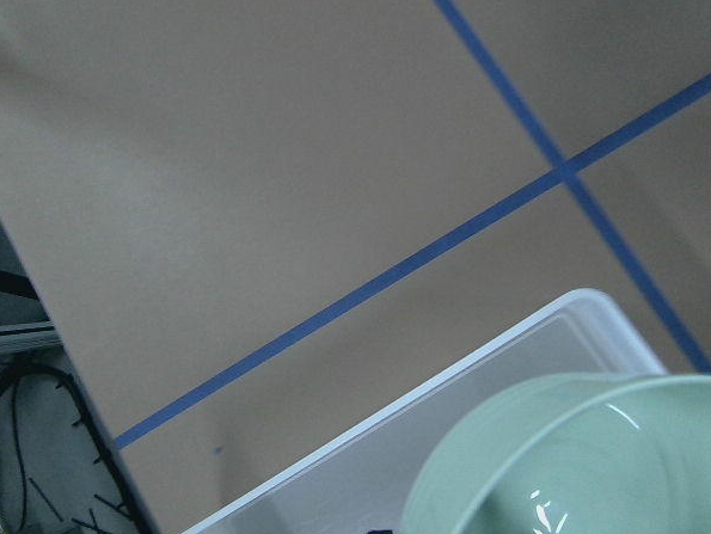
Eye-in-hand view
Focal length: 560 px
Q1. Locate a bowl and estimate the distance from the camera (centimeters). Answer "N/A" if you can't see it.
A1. <587, 465>, 19.2 cm

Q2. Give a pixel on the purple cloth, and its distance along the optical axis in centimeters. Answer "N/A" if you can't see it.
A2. N/A

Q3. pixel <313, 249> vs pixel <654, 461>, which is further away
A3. pixel <313, 249>

